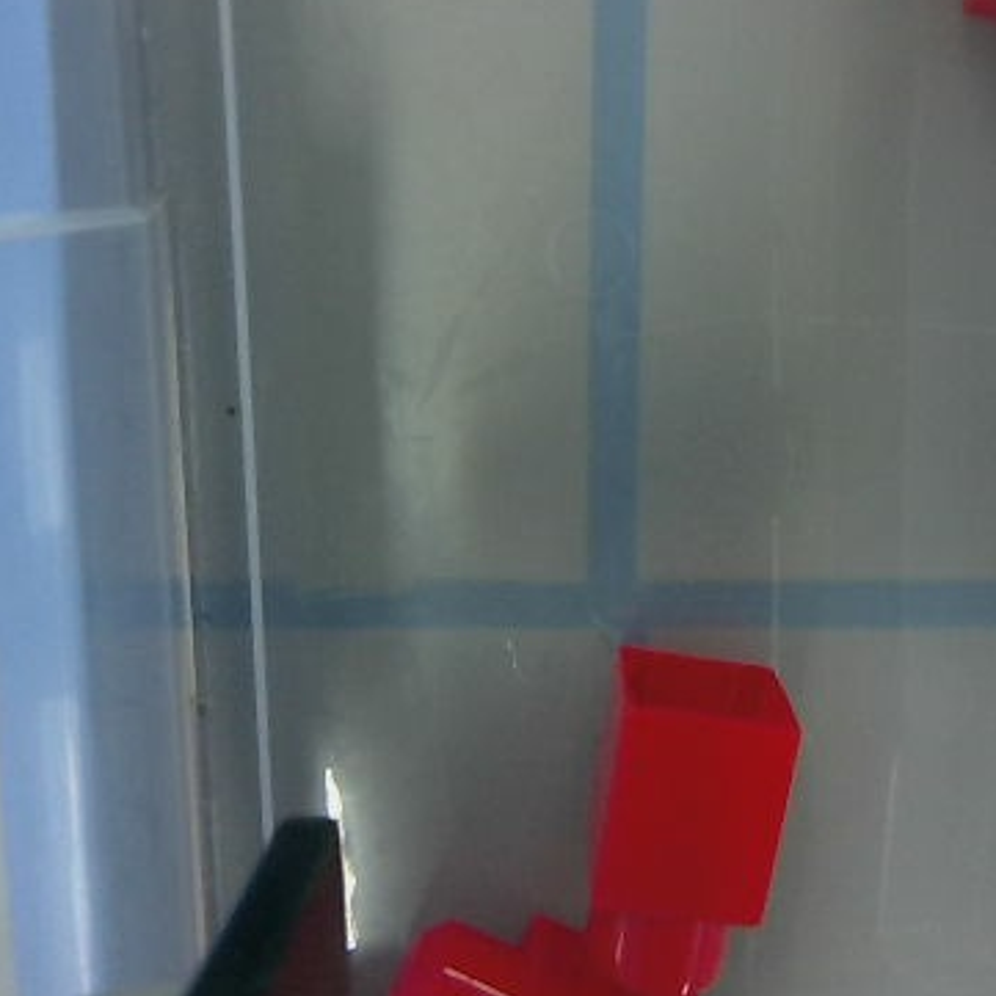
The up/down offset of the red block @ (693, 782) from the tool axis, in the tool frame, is 3 centimetres down.
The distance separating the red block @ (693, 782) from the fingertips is 9 centimetres.
